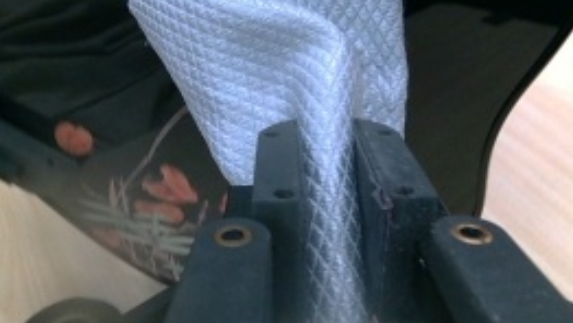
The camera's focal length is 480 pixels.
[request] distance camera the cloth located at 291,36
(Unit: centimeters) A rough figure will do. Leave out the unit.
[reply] 11
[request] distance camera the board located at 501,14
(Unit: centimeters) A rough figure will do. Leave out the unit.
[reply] 13
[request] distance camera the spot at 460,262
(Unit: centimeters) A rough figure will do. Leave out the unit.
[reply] 7
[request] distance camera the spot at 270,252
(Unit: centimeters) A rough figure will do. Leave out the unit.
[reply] 7
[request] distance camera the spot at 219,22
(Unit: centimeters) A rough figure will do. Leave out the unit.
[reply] 11
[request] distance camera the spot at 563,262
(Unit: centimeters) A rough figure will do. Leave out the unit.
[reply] 25
